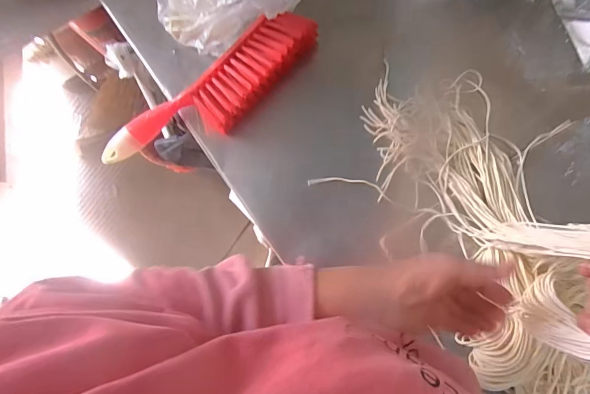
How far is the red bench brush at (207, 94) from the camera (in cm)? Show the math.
Edge pixels: (114, 163), (300, 15)
Actual size across the line of sight ~ 30.0 cm
Size in pixels = sqrt((300 - 114)**2 + (163 - 15)**2) = 238 px
Focal length ~ 370 px
Depth = focal length * actual size / size in pixels = 370 * 30.0 / 238 = 46.6 cm
